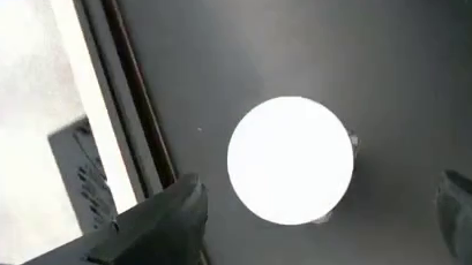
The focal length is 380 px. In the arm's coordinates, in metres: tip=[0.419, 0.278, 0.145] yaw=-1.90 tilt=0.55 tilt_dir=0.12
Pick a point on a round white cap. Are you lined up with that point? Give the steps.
Round white cap: pixel (290, 160)
Where the gripper would land: (331, 190)
Gap right in the image ~ -0.014 m
Gap up in the image ~ 0.010 m
Image right, in the arm's axes = (cos(yaw), sin(yaw)) = (cos(-1.90), sin(-1.90)) = (-0.323, -0.946)
Image up, in the arm's axes = (-sin(yaw), cos(yaw)) = (0.946, -0.323)
Move = gap right * image right + gap up * image up = -0.014 * (-0.323, -0.946) + 0.010 * (0.946, -0.323) = (0.014, 0.010) m
New position = tip + move = (0.419, 0.278) + (0.014, 0.010) = (0.433, 0.288) m
Length of the move = sqrt(0.014**2 + 0.010**2) = 0.017 m
Lined up (within 0.02 m)? 0.017 < 0.02, so yes
